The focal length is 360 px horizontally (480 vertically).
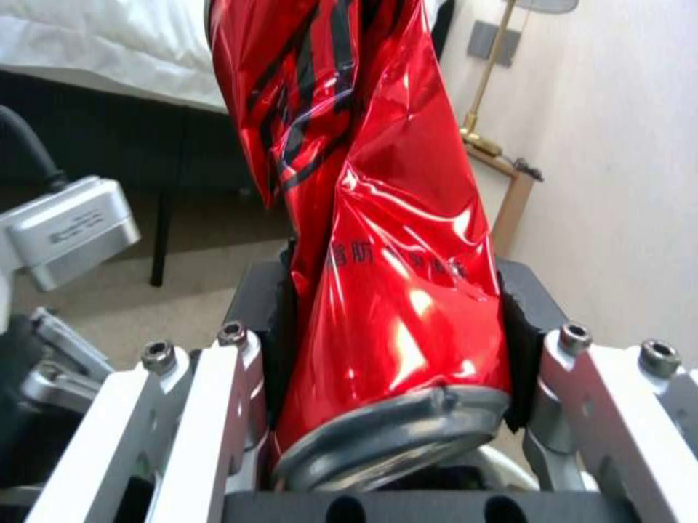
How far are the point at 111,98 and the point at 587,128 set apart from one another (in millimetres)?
1282

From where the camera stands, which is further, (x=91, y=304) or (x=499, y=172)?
(x=499, y=172)

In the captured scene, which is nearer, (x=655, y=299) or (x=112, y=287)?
(x=112, y=287)

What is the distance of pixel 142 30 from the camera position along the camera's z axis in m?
0.516

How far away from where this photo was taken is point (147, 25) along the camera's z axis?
51.9 cm

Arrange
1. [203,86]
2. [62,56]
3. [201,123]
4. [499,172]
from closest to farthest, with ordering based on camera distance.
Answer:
[62,56] < [203,86] < [201,123] < [499,172]

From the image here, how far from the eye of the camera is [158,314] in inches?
28.88

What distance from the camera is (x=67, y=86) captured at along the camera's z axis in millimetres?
520

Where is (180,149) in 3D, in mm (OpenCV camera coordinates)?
(-323, -161, 676)

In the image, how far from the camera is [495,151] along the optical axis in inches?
40.14

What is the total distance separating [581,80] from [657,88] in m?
0.194

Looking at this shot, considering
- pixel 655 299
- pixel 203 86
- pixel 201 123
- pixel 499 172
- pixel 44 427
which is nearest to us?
pixel 44 427

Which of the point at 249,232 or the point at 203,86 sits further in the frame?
the point at 249,232

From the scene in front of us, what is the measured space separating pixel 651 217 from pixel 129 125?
1348mm

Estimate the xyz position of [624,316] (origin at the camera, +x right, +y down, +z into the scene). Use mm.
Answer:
(856, 129, 1084)

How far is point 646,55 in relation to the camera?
3.397 ft

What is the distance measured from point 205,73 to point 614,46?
46.83 inches

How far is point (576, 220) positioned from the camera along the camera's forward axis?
3.763ft

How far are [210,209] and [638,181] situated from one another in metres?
1.353

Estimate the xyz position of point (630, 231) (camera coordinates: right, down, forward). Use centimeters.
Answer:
(85.9, -6.8, 106.8)

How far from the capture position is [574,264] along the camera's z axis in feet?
3.788

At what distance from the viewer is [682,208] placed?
1.001 meters

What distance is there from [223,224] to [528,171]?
978mm
